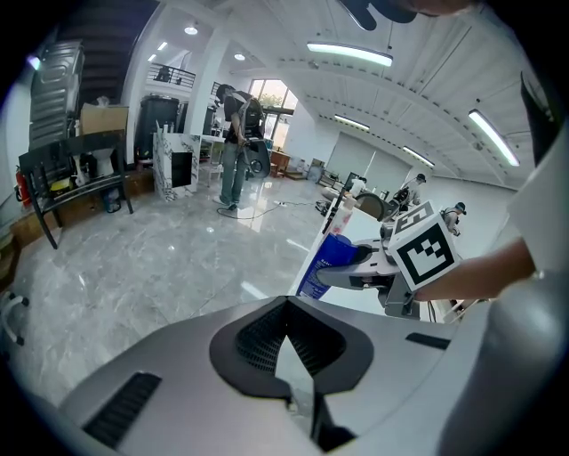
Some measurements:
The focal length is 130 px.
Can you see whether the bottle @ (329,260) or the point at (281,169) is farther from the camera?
The point at (281,169).
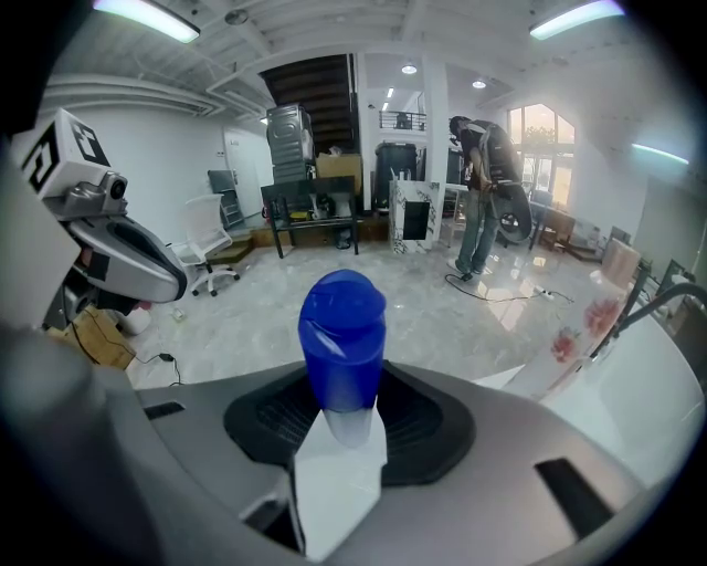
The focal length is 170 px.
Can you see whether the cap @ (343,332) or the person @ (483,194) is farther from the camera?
The person.
